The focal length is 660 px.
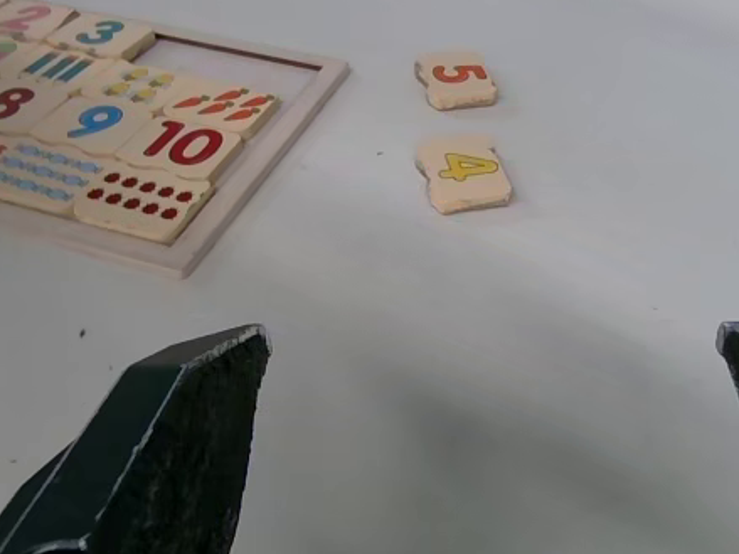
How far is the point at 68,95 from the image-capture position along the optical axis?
257mm

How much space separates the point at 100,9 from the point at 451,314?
0.765ft

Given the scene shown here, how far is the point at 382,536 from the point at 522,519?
0.031 metres

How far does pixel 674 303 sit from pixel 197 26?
0.763 ft

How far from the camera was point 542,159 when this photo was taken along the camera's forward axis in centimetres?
23.0

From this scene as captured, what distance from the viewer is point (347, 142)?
9.42 inches

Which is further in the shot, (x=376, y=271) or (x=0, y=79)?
(x=0, y=79)

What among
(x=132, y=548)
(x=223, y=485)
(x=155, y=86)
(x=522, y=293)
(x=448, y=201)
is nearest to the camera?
(x=132, y=548)

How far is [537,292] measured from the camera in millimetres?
187

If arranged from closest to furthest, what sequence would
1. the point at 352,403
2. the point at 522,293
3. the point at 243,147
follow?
1. the point at 352,403
2. the point at 522,293
3. the point at 243,147

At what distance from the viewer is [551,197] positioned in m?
0.215

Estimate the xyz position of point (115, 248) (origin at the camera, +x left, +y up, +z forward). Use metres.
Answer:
(0.075, 0.008, 0.203)

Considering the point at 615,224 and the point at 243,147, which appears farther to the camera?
the point at 243,147

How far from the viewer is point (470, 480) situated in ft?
0.486

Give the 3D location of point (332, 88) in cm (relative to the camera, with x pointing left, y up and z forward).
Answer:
(1.4, 7.4, 26.3)

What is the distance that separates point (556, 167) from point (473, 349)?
0.284 feet

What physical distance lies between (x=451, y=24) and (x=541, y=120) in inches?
3.18

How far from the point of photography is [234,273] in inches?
7.72

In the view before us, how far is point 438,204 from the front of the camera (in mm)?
211

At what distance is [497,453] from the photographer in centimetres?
15.2

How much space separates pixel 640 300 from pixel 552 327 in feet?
0.095

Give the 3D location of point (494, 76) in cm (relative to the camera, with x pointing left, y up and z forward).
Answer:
(-5.1, 8.2, 26.8)
